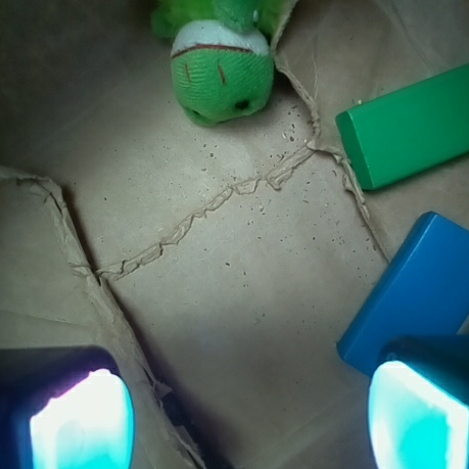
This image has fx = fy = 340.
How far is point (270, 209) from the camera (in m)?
0.152
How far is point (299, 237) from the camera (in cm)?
15.1
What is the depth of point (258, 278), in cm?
14.9
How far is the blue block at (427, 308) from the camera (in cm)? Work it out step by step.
Real size: about 3.6 cm
Endpoints: (380, 278), (458, 329)
Size in pixels = sqrt((458 - 380)^2 + (329 - 278)^2) = 93 px
Distance = focal length * real size / size in pixels = 340 * 3.6 / 93 = 13.2 cm
